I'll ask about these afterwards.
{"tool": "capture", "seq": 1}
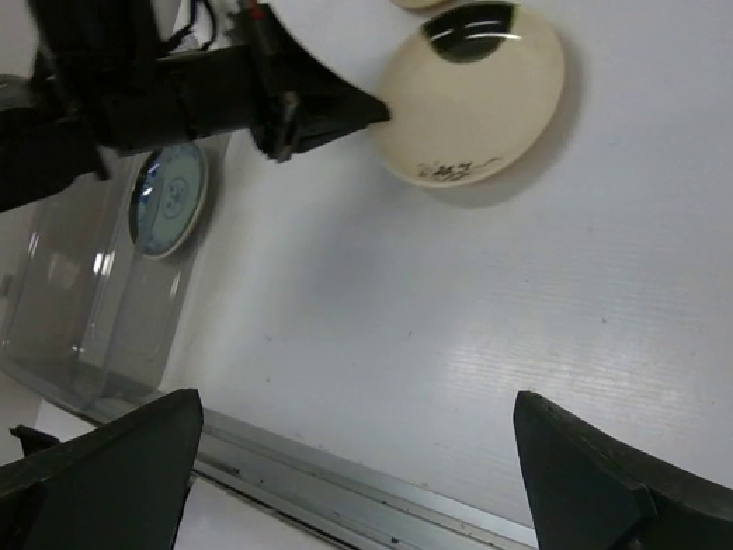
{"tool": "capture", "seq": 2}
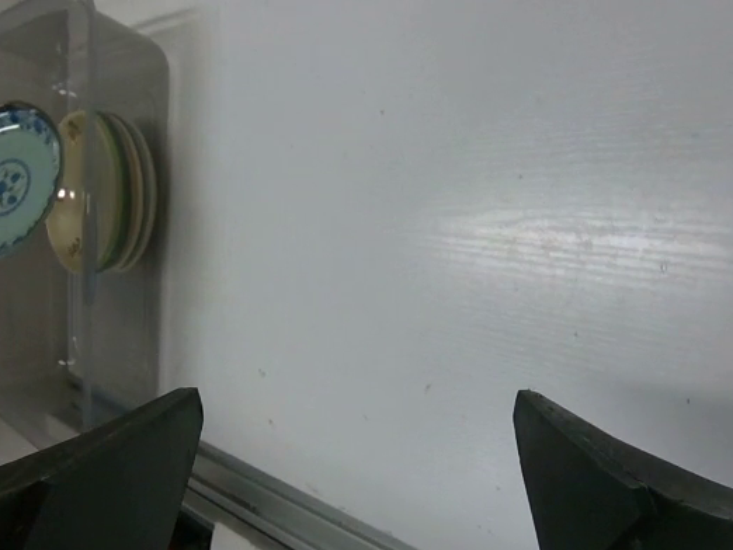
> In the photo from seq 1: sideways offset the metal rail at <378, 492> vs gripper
7 mm to the right
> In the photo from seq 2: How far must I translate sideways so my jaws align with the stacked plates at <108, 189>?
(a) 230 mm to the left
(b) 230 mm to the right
a
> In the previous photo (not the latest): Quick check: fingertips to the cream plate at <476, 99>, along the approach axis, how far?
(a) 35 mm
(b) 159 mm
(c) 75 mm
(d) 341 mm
d
